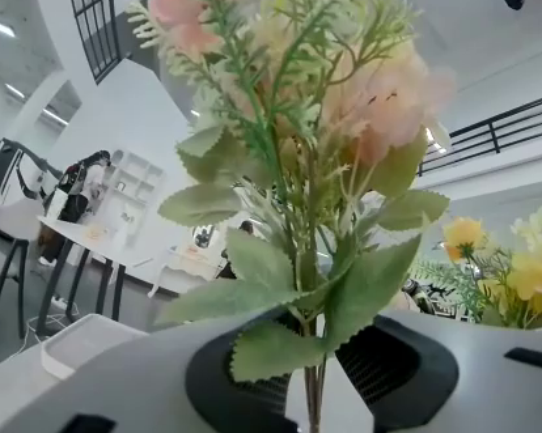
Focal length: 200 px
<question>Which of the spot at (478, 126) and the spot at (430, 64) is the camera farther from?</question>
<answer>The spot at (430, 64).</answer>
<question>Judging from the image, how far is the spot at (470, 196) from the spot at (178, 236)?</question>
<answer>415cm.</answer>
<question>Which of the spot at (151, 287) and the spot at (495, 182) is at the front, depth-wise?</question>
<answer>The spot at (495, 182).</answer>
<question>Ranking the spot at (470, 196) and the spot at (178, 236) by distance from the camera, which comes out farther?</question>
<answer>The spot at (178, 236).</answer>
